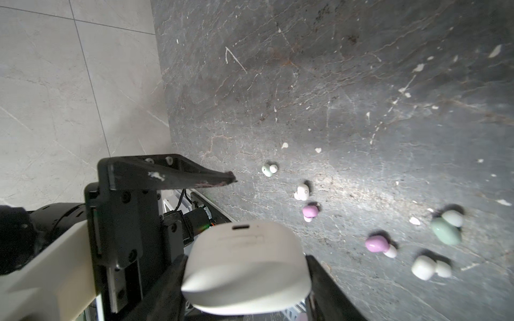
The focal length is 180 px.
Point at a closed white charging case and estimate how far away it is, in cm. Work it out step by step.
Location: (247, 264)
Edges: (184, 273), (307, 263)
Size in the image = sqrt((307 - 184)^2 + (273 - 263)^2) = 123 px
Real size: about 5.3 cm
Distance from the camera = focal length * real size / size in the image = 180 * 5.3 / 123 = 7.8 cm
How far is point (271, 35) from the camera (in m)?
0.245
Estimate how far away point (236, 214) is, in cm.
41.6
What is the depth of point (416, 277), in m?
0.183
